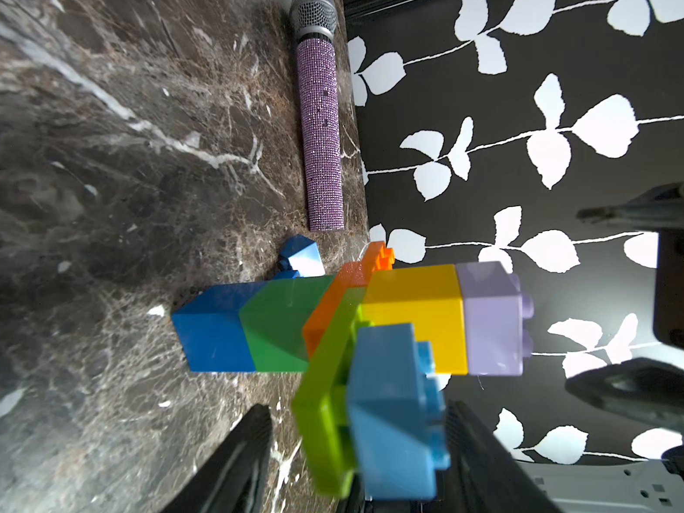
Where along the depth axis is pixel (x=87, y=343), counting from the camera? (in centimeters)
11.3 centimetres
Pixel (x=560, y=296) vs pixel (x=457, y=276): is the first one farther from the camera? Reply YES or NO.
YES
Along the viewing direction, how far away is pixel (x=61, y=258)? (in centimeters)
10.8 centimetres
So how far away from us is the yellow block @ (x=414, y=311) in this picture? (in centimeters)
11.0 centimetres
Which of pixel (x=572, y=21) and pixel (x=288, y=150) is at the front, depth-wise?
pixel (x=288, y=150)
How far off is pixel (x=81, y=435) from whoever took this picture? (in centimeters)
11.0 centimetres
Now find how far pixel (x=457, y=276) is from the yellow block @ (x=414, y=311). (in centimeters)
2.5 centimetres
